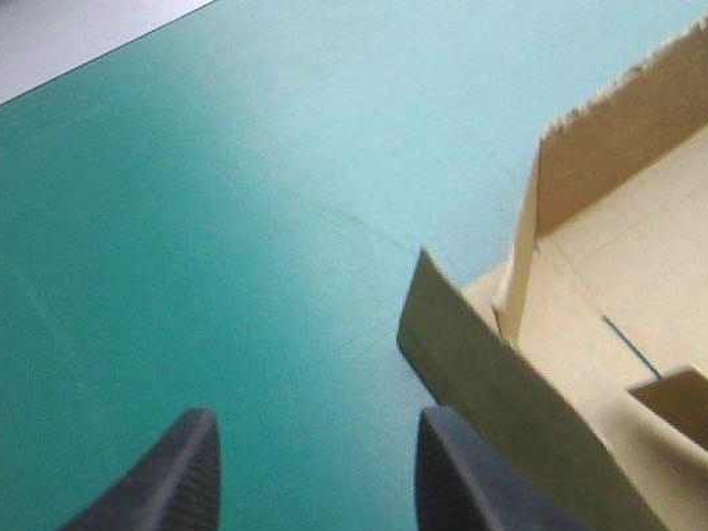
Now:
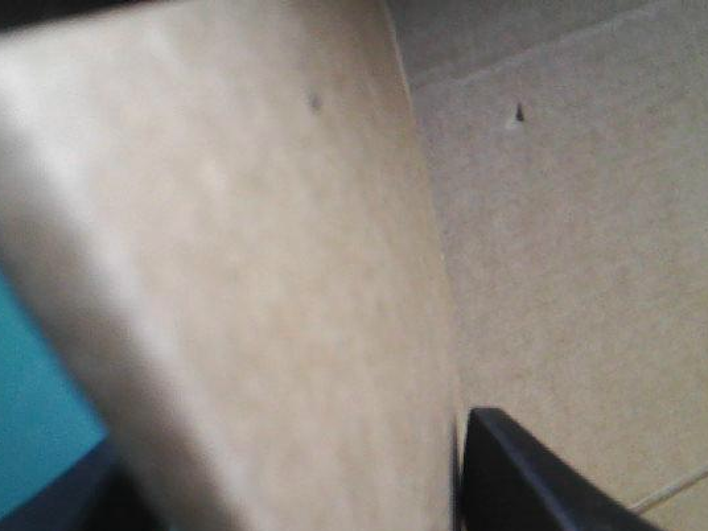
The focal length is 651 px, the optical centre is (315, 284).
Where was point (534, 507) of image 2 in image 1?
on the gripper
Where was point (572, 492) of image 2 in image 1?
on the gripper
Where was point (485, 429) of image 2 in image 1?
on the gripper
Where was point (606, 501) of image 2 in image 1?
on the gripper
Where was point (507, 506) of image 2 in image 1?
on the gripper
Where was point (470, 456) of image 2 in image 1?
on the gripper
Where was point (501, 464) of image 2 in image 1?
on the gripper
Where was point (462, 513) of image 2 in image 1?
on the gripper
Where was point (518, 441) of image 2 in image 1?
on the gripper
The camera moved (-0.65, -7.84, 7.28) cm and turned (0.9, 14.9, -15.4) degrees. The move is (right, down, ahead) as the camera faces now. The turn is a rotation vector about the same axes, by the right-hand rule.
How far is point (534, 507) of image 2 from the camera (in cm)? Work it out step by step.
In image 1: it moves with the camera, so can't triangulate
Estimated depth: about 8.7 cm
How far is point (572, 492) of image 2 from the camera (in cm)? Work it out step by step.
In image 1: it moves with the camera, so can't triangulate
Estimated depth: about 8.7 cm
